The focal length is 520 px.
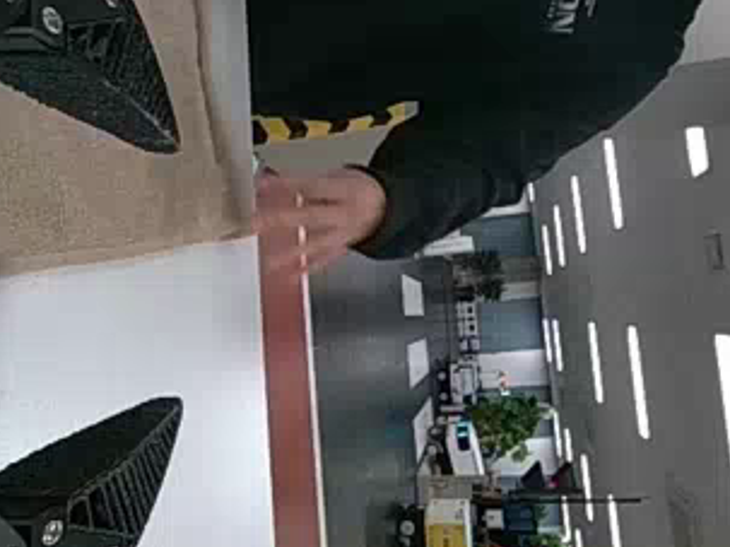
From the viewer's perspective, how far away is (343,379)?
3.814 meters

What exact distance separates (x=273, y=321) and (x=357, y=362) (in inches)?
67.10

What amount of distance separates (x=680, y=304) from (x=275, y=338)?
365.5 cm

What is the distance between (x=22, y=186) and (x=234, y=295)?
25.2 centimetres

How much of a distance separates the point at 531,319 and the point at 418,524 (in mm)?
7140

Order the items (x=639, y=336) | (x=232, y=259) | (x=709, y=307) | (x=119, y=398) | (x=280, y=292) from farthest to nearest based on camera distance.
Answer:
(x=639, y=336)
(x=709, y=307)
(x=280, y=292)
(x=232, y=259)
(x=119, y=398)

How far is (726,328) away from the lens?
142.15 inches

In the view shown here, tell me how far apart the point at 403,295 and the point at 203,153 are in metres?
6.367

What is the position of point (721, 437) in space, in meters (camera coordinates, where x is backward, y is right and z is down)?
(-3.854, 2.712, 1.247)

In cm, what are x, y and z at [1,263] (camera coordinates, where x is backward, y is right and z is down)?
(-30.7, -21.0, -0.6)

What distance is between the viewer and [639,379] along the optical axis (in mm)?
5831

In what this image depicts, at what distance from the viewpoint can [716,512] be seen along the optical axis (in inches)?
160.77

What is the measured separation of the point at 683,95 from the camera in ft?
7.226

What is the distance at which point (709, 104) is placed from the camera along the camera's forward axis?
2.327 metres

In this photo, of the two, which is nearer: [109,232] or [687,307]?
[109,232]

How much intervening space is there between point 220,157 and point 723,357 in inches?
163.17

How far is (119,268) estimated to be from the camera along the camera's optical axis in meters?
0.396

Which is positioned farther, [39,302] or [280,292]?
[280,292]

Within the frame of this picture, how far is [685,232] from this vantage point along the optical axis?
4170mm

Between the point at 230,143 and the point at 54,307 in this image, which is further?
the point at 230,143

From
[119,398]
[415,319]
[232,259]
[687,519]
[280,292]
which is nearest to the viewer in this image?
[119,398]

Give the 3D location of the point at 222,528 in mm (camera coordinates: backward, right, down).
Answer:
(-492, -133, 239)

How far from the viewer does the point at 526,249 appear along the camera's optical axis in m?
11.659
